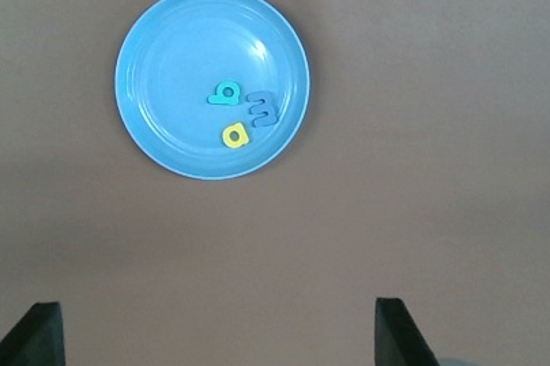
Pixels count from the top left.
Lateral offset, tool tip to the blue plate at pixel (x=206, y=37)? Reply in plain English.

The lateral shift required before the jaws line up with the blue plate at pixel (x=206, y=37) is 41 millimetres left.

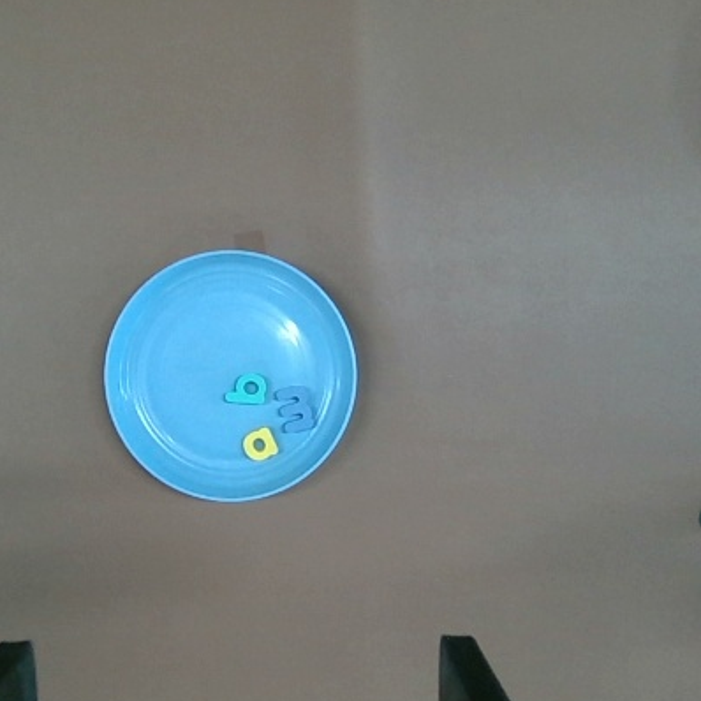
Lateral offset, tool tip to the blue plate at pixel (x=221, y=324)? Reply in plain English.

The lateral shift required before the jaws line up with the blue plate at pixel (x=221, y=324) is 41 millimetres left.

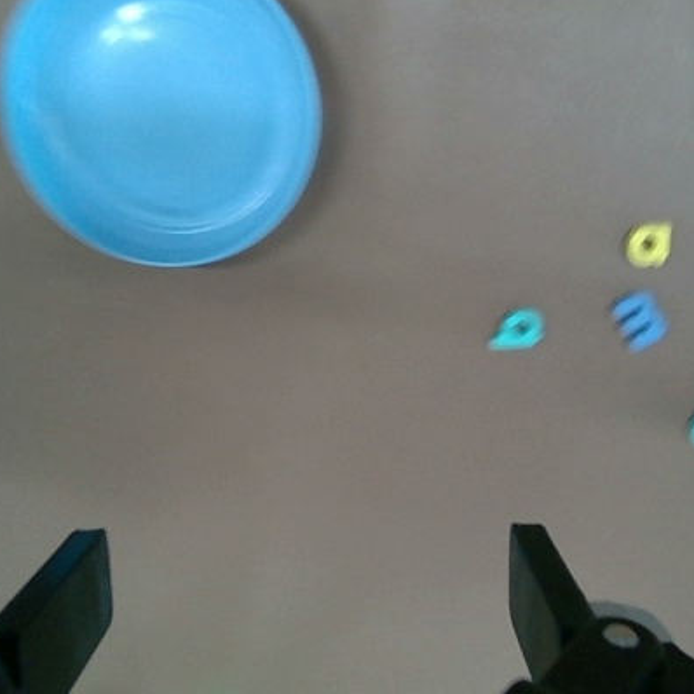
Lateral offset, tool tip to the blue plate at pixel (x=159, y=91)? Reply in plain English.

The lateral shift required before the jaws line up with the blue plate at pixel (x=159, y=91) is 116 millimetres left.

